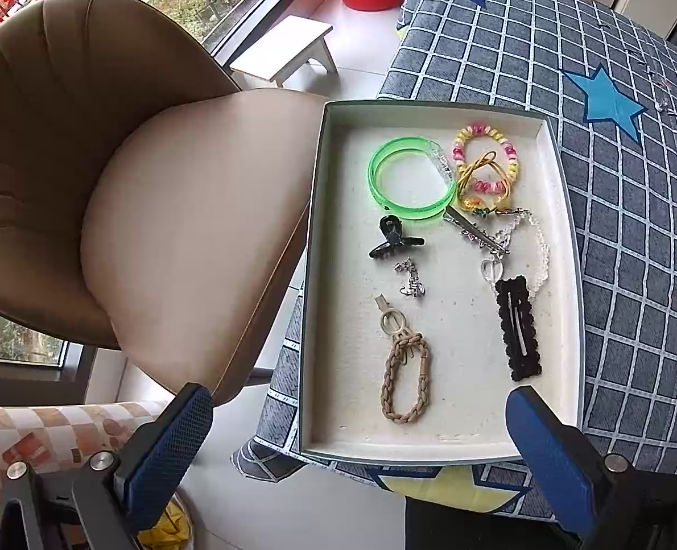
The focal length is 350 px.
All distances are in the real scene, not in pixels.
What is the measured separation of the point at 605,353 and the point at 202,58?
66.6cm

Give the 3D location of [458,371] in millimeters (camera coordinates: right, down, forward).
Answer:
(92, 74, 251)

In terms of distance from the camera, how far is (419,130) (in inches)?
11.99

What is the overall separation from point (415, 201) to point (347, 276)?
87 mm

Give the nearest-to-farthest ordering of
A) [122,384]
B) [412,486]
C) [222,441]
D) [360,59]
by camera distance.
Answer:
[412,486]
[222,441]
[122,384]
[360,59]

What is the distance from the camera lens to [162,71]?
0.46 metres

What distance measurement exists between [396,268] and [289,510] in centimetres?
79.4

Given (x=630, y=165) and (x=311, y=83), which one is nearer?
(x=630, y=165)

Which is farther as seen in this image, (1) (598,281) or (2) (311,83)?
(2) (311,83)

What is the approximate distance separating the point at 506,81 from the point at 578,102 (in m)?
0.09

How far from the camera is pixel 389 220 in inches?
10.53

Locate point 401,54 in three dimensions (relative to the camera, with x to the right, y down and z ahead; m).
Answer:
(0.069, -0.252, 0.338)

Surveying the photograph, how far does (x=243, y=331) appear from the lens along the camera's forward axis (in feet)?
1.37

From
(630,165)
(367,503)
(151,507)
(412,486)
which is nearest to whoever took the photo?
(151,507)

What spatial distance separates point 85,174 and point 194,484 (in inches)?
32.50

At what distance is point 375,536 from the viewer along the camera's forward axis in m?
0.70

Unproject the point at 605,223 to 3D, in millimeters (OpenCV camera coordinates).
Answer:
(254, -52, 262)

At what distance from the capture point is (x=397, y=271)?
27.6cm

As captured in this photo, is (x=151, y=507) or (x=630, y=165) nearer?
(x=151, y=507)

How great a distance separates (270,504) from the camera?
76.0cm

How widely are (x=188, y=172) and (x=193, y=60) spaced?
0.20 metres

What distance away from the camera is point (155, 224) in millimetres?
479

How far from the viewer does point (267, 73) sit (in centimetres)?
84.8
